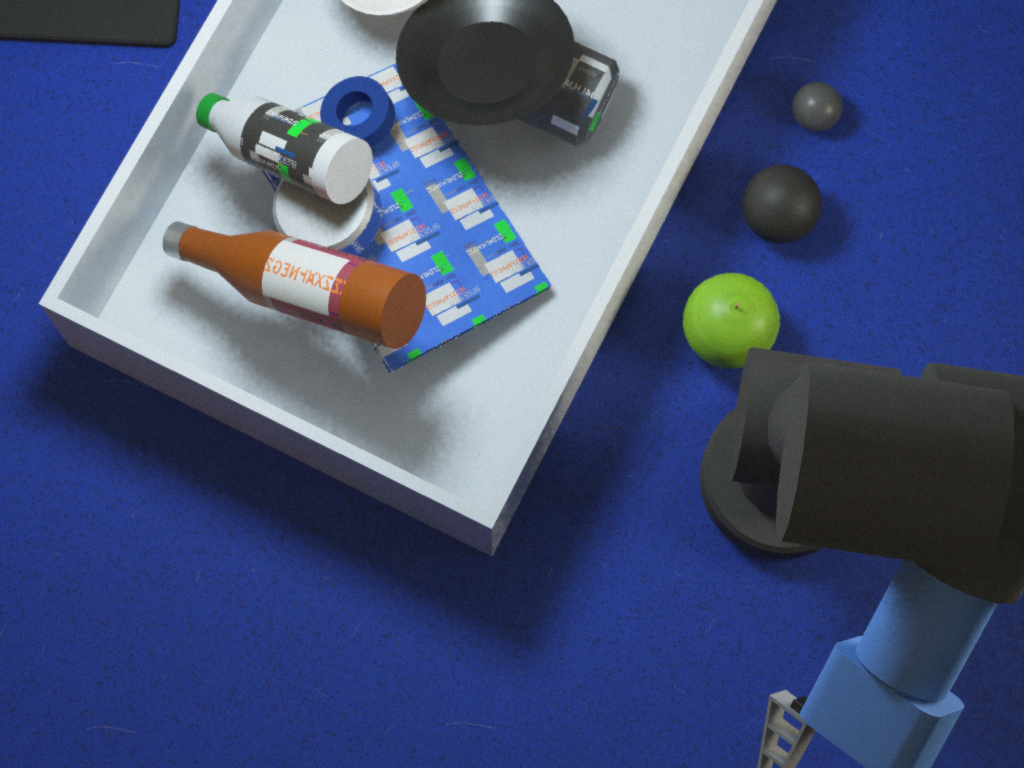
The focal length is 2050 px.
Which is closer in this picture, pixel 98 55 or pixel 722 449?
pixel 722 449

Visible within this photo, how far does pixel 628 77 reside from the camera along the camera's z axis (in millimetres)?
1792

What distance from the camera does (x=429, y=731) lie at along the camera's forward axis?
164.7 centimetres

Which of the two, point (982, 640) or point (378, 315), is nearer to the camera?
point (378, 315)

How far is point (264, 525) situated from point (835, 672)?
0.620m

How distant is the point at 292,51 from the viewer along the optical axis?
5.892 feet

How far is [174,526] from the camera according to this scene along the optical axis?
1.689 metres

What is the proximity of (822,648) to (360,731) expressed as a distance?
381mm

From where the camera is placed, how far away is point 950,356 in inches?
68.18

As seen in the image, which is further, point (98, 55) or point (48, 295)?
point (98, 55)

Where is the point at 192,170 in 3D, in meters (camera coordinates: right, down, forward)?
(-0.276, -0.184, 1.766)

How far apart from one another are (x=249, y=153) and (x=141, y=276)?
0.179m

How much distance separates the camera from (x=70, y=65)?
1.794m

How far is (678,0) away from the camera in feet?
5.943

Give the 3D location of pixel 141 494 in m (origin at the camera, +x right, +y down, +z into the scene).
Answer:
(-0.307, 0.092, 1.695)

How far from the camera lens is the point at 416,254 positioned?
67.10 inches

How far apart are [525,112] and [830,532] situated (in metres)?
0.647
